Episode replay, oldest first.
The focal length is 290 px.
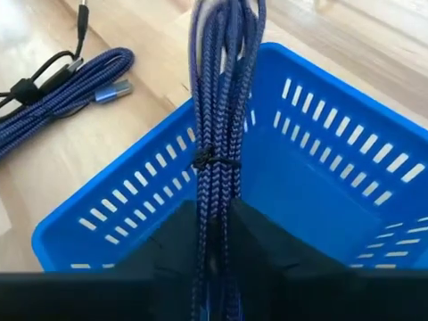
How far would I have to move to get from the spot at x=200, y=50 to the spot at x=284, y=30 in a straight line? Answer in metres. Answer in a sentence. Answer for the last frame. The spot at x=200, y=50 and the spot at x=284, y=30 sit about 0.145 m from each other.
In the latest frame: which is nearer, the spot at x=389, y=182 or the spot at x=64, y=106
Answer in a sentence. Checking the spot at x=389, y=182 against the spot at x=64, y=106, the one with less depth is the spot at x=389, y=182.
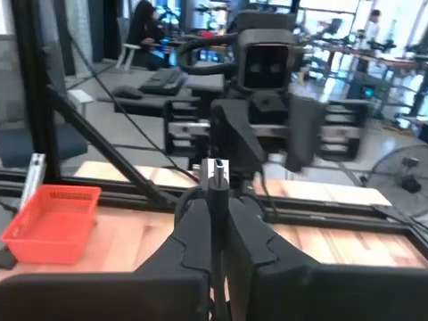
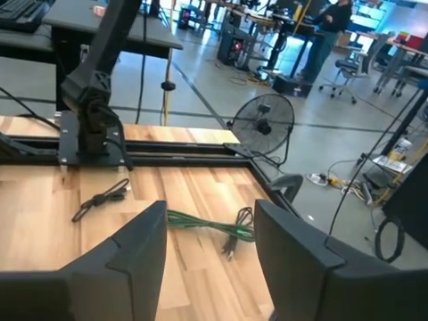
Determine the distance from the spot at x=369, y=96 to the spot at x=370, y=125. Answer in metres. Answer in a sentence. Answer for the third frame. The estimated distance from the spot at x=370, y=125 to the spot at x=369, y=96 is 1.641 m.
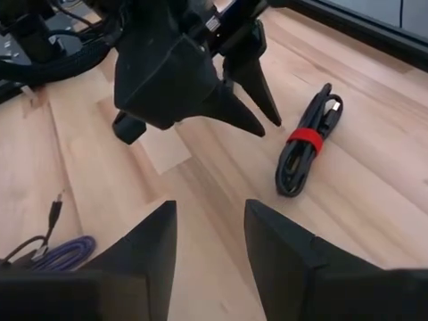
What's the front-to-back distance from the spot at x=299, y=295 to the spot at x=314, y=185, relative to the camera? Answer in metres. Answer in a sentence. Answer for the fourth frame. The additional distance from the camera to the spot at x=314, y=185, beyond the spot at x=299, y=295, is 0.197 m.
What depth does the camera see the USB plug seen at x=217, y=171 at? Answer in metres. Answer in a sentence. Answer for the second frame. Seen from the camera, the USB plug seen at x=217, y=171 lies at a depth of 0.106 m.
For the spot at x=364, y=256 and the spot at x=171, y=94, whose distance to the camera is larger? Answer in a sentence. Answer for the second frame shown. Of the spot at x=364, y=256 and the spot at x=171, y=94, the more remote from the camera is the spot at x=171, y=94.
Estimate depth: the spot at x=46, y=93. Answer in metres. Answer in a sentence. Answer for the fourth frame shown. Along the camera's viewing axis, the spot at x=46, y=93 is 0.441 m out.
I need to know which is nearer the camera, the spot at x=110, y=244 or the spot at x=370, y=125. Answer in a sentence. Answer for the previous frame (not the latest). In the depth comparison of the spot at x=110, y=244 and the spot at x=370, y=125, the closer one is the spot at x=110, y=244.
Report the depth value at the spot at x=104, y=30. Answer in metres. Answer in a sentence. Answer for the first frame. The distance from the camera to the spot at x=104, y=30 is 0.264 m.
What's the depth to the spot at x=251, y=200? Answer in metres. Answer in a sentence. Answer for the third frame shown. The spot at x=251, y=200 has a depth from the camera of 0.616 m.
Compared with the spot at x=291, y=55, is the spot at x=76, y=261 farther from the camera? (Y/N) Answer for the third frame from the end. Y
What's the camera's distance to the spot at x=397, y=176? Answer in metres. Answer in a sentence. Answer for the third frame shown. Measured from the camera, the spot at x=397, y=176 is 2.801 m away.
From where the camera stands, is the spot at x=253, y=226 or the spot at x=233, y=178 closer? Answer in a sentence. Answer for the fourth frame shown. Of the spot at x=233, y=178 and the spot at x=253, y=226, the one nearer the lens is the spot at x=253, y=226.
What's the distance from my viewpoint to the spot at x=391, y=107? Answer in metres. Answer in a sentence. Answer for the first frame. From the lens, the spot at x=391, y=107 is about 0.194 m away.
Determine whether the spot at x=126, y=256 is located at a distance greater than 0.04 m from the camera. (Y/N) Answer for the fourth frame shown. Y
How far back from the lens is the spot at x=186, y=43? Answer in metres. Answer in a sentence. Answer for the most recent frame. The estimated depth of the spot at x=186, y=43 from the camera is 0.134 m.
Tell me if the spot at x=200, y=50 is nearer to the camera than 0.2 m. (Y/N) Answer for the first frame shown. Y
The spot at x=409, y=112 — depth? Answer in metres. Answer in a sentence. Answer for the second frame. The camera is separated from the spot at x=409, y=112 by 4.660 m.
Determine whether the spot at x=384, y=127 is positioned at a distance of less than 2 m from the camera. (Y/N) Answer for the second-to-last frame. N
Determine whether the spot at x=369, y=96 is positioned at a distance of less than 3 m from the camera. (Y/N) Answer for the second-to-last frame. N
